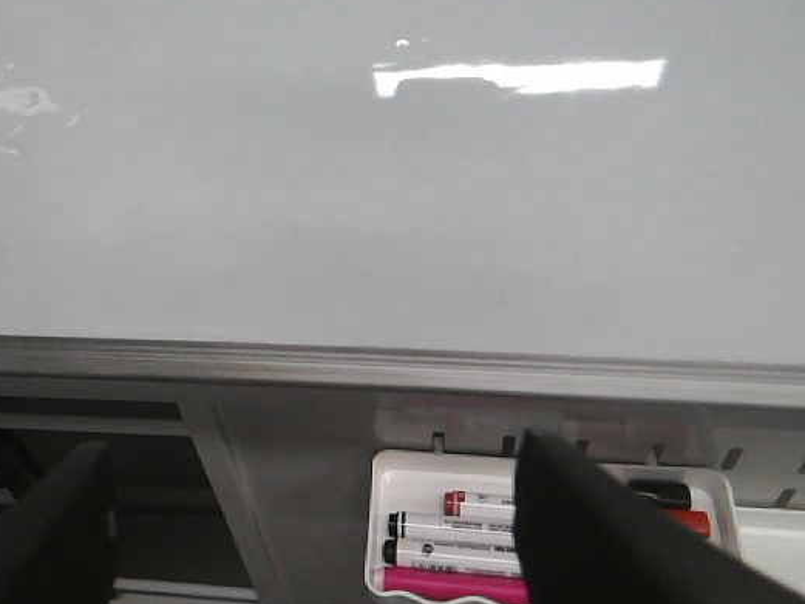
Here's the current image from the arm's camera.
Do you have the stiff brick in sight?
Nope.
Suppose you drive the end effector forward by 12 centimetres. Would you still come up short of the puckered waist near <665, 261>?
Not in the image.
